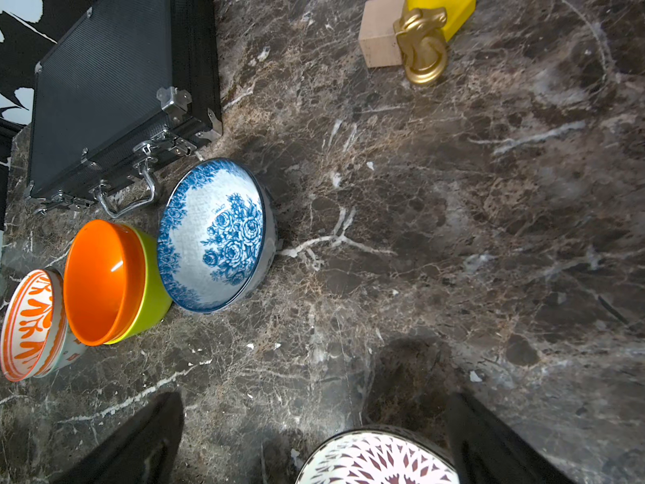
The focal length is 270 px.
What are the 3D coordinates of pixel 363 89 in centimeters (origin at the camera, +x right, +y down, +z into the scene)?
(3.5, -12.1, 23.7)

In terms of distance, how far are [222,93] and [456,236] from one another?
0.933ft

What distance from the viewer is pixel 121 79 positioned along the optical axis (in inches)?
11.25

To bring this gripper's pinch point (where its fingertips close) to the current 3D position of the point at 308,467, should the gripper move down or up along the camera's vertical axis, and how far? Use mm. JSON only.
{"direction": "down", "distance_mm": 66}

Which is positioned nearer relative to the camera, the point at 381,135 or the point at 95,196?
the point at 381,135

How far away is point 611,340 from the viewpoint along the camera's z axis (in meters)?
0.15

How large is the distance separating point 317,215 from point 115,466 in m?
0.20

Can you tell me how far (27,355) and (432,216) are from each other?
467 millimetres

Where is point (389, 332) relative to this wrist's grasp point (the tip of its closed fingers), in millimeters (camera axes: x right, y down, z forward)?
(52, 9, 105)

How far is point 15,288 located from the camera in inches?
18.36

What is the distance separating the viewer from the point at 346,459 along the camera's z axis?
0.17 meters

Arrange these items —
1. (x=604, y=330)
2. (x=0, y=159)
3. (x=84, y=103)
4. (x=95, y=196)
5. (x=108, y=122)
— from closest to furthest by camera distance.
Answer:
(x=604, y=330) < (x=108, y=122) < (x=84, y=103) < (x=95, y=196) < (x=0, y=159)

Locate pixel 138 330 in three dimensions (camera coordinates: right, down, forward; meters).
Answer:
(-0.180, 0.081, 0.254)

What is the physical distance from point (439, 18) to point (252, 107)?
0.18 m

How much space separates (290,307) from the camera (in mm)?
235

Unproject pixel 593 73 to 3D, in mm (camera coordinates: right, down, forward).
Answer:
(164, -96, 176)

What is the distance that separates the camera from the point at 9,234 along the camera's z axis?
20.11 inches

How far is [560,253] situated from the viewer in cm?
16.8

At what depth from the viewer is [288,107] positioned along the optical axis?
268mm

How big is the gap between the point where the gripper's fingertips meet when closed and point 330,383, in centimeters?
12.7

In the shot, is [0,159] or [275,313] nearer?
[275,313]

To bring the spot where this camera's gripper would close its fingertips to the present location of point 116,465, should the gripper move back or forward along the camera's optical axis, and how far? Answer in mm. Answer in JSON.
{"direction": "back", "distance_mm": 33}

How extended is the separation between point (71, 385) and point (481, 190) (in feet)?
1.73

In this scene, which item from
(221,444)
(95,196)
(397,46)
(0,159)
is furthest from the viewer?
(0,159)

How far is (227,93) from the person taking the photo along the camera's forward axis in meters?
0.31

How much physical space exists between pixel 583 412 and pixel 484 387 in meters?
0.05

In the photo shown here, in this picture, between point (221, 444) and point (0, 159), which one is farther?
point (0, 159)
